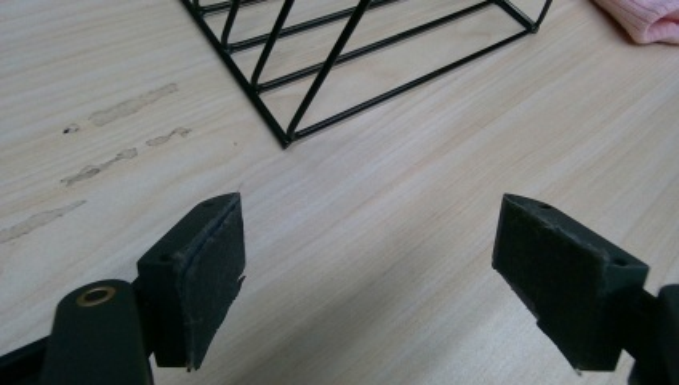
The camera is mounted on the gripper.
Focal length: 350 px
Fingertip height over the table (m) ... 0.035
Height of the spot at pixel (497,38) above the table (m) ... 0.000
